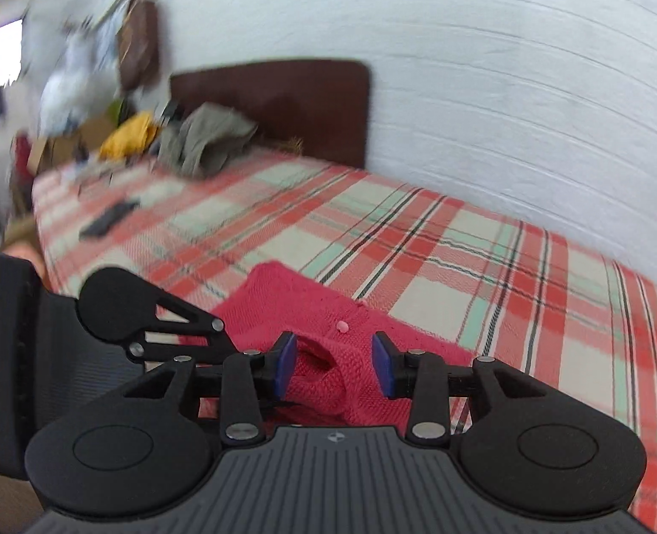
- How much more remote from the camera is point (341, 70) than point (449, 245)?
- Depth difference is 154 millimeters.
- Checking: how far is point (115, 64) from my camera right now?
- I'd say 1058 millimeters.
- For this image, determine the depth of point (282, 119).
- Looks like 735 millimeters.
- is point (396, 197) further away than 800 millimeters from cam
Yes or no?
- no
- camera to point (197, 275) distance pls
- 375 millimeters, roughly.
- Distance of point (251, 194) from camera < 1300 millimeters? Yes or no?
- yes
